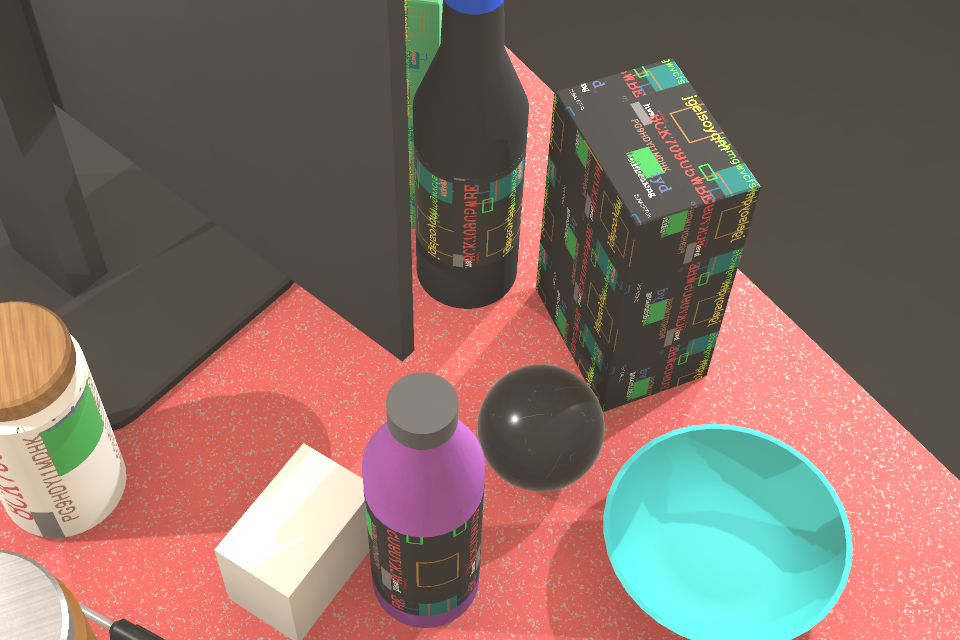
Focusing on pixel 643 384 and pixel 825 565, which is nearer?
pixel 825 565

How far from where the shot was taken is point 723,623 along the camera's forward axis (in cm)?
69.5

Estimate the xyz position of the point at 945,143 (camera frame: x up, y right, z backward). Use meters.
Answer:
(0.270, 0.711, -2.124)

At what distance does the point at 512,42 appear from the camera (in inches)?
87.75

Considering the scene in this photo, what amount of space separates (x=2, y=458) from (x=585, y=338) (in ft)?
1.006

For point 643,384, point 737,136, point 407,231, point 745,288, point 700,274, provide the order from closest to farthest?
point 407,231
point 700,274
point 643,384
point 745,288
point 737,136

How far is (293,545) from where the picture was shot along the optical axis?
66.1cm

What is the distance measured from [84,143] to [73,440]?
0.892 feet

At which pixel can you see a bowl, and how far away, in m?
(727, 535), 0.727 m

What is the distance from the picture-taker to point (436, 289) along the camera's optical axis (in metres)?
0.806

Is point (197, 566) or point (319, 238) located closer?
point (319, 238)

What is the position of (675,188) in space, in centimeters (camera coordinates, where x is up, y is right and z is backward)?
(6.2, 9.2, -65.1)

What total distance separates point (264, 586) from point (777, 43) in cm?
178.4

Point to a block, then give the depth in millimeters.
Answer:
[296,543], 662 millimeters

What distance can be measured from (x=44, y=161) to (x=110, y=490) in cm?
17.2

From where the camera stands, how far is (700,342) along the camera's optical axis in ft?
2.470

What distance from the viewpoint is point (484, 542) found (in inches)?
28.57

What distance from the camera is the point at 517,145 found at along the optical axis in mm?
715

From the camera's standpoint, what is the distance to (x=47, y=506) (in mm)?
687
